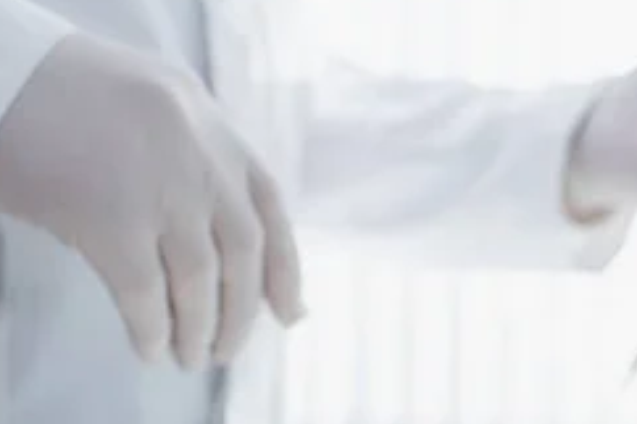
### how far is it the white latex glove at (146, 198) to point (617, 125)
428mm

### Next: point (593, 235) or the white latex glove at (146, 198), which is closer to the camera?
the white latex glove at (146, 198)

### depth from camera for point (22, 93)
1072mm

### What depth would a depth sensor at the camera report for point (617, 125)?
1464mm

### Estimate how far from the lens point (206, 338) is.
1152mm

